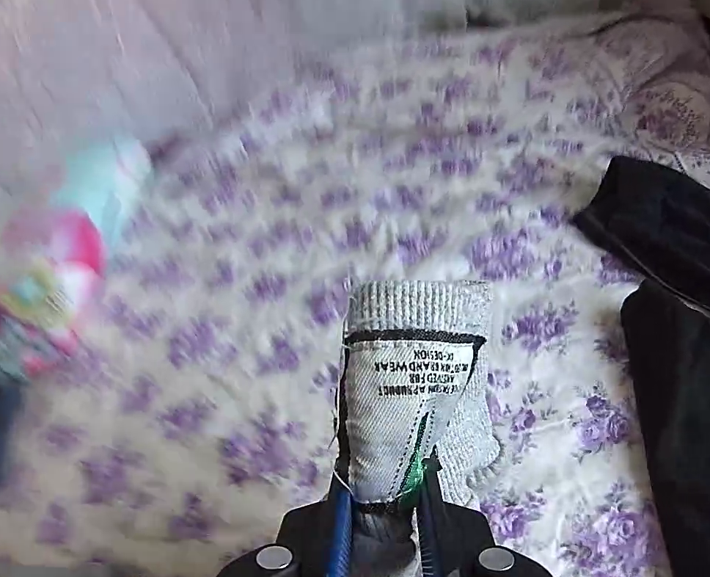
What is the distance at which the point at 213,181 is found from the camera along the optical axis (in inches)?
26.49

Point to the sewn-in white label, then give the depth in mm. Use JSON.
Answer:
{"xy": [405, 400], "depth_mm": 96}

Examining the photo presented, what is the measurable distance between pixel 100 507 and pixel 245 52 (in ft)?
2.182

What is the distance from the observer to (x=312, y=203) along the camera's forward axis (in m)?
0.578

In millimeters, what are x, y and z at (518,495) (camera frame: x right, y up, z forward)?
(113, -140, 274)

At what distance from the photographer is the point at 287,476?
0.331m

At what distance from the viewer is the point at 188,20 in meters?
0.612

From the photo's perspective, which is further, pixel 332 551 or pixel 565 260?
pixel 565 260

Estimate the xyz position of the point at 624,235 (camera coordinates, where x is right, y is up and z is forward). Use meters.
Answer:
(0.258, 0.060, 0.383)

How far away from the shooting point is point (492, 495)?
0.279 m

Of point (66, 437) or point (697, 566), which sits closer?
point (697, 566)

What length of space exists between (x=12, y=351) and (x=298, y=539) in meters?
0.597

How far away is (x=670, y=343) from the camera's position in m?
0.288

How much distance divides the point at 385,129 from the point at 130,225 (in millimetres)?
428

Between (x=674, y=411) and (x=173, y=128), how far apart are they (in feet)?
2.750

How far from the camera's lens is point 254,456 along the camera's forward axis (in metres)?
0.352

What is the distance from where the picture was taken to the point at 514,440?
0.993 feet

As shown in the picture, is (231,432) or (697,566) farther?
(231,432)
